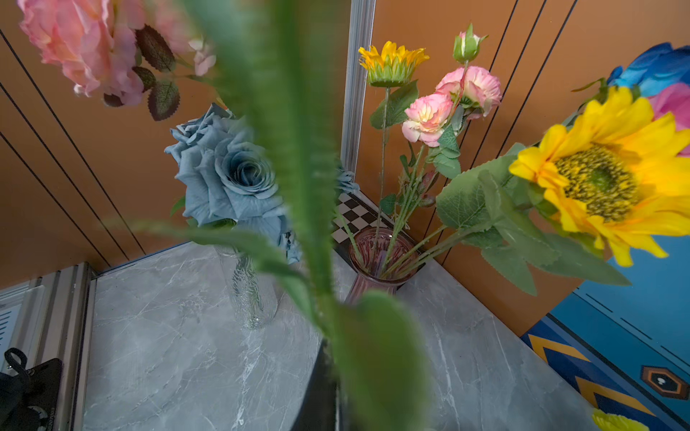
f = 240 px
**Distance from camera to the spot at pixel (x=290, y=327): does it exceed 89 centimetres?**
Nope.

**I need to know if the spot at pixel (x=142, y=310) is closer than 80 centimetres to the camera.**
Yep.

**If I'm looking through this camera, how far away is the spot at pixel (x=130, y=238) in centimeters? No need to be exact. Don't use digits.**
Fifty-nine centimetres.

